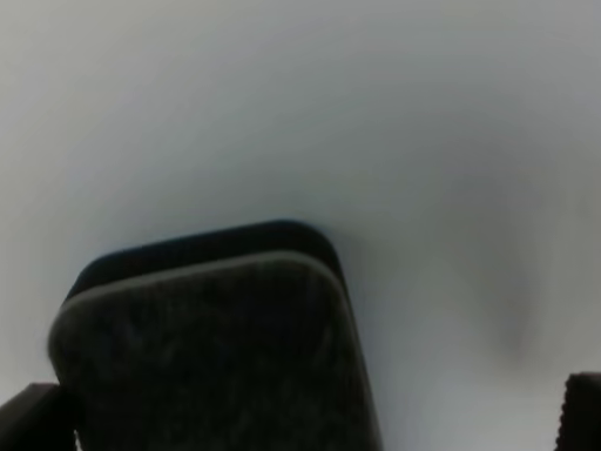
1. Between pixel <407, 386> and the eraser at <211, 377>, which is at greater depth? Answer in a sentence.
Pixel <407, 386>, it's more distant.
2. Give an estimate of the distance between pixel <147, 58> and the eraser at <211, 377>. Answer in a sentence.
I'd say 5.7 cm.
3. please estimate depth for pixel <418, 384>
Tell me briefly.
Roughly 15.4 cm.
